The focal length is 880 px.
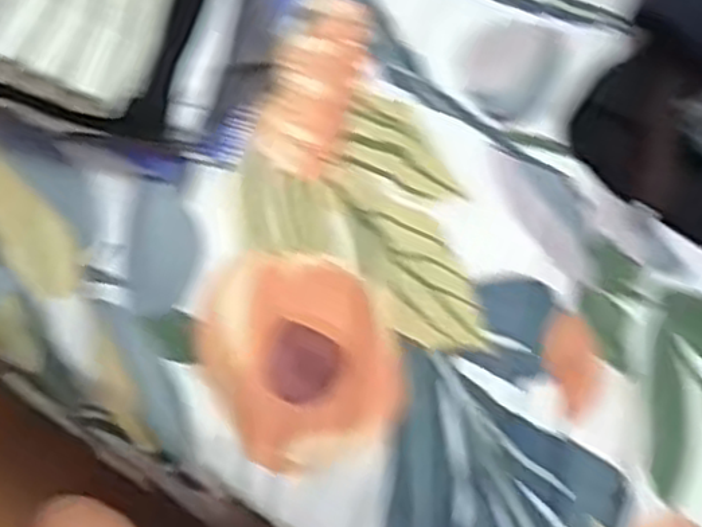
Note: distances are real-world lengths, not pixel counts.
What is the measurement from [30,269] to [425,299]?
0.983ft

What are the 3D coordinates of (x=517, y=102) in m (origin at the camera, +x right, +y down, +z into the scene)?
(0.141, -0.141, 0.772)

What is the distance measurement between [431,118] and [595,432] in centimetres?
26.9

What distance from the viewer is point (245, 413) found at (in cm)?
64.1

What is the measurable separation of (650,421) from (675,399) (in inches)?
1.03

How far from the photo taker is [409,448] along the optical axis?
0.631 metres

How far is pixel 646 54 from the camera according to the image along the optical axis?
2.574 ft

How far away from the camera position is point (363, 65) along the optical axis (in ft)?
2.440

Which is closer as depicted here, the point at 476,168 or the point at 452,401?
the point at 452,401

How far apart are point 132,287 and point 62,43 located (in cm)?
18.5

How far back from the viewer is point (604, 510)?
2.067 ft

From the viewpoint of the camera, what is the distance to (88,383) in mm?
660

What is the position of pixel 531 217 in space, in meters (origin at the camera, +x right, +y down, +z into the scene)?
(0.139, -0.039, 0.710)

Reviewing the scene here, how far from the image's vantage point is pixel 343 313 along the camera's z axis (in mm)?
656

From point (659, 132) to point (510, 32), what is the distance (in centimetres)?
15.7

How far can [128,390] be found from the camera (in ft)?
2.135

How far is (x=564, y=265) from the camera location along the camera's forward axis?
70.0cm

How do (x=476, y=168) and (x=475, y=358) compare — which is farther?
(x=476, y=168)

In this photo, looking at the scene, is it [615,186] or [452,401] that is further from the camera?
[615,186]

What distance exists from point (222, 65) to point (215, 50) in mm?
13

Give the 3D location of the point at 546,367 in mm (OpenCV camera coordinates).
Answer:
(137, 72, 661)
